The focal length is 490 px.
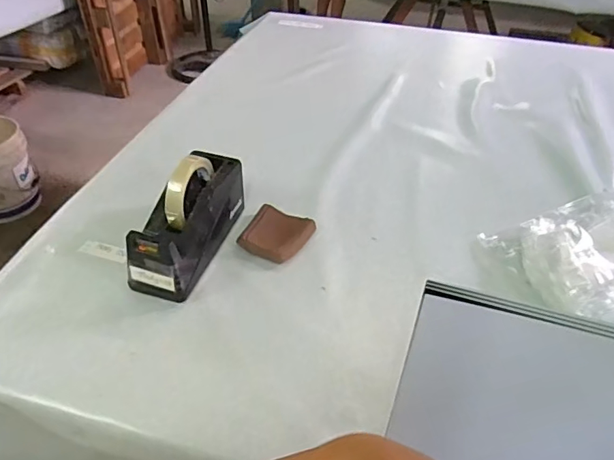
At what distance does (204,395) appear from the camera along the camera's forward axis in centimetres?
51.9

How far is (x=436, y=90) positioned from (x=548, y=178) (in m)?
0.380

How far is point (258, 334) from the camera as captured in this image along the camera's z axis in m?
0.581

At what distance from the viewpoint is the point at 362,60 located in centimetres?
126.0

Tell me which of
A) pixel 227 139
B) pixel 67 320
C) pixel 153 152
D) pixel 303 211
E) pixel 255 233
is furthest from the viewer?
pixel 227 139

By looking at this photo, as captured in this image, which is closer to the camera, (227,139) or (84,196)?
(84,196)

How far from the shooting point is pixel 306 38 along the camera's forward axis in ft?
4.397

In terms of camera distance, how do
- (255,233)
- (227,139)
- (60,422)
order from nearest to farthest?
(60,422), (255,233), (227,139)

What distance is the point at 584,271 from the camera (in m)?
0.602

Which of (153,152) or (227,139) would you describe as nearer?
(153,152)

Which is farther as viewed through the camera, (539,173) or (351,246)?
(539,173)

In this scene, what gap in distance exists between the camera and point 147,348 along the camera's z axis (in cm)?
56.2

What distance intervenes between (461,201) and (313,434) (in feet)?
1.504

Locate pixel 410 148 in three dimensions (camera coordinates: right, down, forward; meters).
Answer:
(0.190, -0.149, 0.900)

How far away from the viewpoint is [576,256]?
0.613 m

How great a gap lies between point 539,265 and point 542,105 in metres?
0.639

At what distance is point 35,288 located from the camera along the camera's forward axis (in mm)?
626

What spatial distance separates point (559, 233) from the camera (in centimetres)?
64.9

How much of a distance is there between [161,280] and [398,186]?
0.416 meters

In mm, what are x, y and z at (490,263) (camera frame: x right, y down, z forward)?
(252, 46, 676)

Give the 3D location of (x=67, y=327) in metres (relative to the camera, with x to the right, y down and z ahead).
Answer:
(-0.285, 0.117, 0.585)

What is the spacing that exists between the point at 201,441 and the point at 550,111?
3.288 ft

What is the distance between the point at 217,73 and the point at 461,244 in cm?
73.3
